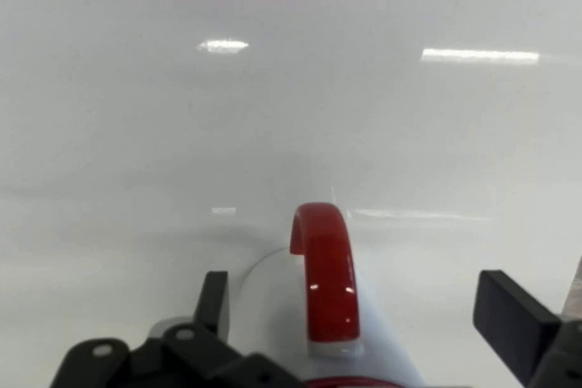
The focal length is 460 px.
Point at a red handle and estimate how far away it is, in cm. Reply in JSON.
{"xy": [321, 241], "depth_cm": 16.1}
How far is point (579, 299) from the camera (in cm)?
46.8
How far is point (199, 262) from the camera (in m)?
0.25
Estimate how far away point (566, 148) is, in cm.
22.7
